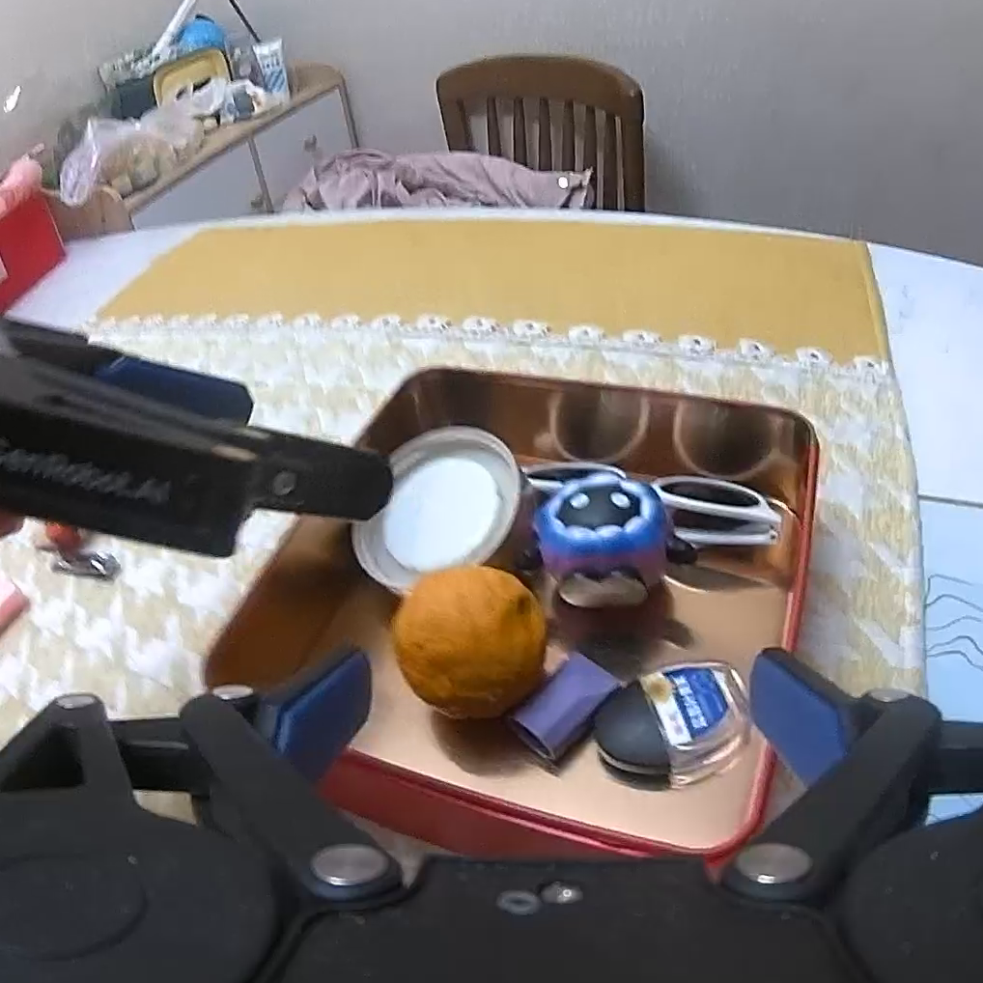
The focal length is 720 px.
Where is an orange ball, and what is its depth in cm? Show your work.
Position in the image: (469, 631)
Opposite edges: (393, 642), (545, 642)
Size in the image = 545 − 393 = 152 px
Actual size ≈ 5.1 cm
Depth = focal length × actual size / size in the image = 720 × 5.1 / 152 = 24.2 cm
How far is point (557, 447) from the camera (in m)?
0.336
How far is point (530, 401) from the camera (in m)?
0.321
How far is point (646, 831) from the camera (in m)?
0.222
